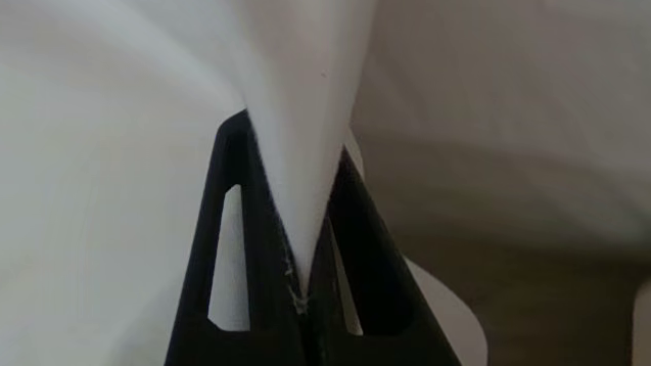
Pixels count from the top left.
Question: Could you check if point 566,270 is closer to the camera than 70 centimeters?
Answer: yes

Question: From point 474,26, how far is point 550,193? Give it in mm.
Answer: Estimated: 108 millimeters.

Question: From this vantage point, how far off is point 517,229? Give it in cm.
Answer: Around 42.0 centimeters.

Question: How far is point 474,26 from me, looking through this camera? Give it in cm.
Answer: It's about 38.8 centimeters away.

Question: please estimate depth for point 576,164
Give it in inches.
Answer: Maybe 15.8 inches.

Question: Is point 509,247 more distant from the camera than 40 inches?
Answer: no

